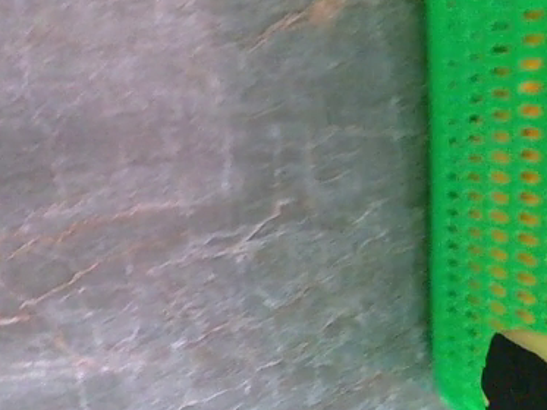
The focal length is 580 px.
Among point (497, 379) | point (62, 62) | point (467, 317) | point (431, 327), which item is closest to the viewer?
point (497, 379)

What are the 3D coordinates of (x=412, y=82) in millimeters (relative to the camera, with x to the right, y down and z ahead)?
(55, -49, 237)

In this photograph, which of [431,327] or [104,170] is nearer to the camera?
[104,170]

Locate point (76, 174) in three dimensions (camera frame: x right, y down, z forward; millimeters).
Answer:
(-58, -9, 166)

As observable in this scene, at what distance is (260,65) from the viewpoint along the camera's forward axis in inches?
7.60

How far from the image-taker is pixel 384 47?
22.4cm

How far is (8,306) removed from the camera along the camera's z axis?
0.541ft

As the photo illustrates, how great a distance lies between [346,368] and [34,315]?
140mm

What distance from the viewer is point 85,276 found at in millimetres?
177

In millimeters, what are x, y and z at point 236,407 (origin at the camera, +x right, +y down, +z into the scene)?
(-15, 77, 228)

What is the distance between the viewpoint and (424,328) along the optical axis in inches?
11.10

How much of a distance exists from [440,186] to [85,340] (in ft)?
0.495

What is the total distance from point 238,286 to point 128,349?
45mm

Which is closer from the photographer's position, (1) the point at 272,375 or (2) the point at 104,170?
(2) the point at 104,170

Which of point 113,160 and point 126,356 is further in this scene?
point 126,356

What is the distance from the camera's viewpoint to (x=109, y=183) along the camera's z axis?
0.173 m

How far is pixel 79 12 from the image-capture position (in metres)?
0.153

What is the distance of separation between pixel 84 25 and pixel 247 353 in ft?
0.440

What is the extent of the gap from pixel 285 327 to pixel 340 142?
75 millimetres

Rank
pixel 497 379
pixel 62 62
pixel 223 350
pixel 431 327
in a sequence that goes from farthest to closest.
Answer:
pixel 431 327
pixel 223 350
pixel 62 62
pixel 497 379

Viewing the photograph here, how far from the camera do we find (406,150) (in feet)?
0.805

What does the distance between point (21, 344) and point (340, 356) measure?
0.443 ft

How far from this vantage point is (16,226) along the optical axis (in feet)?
0.524
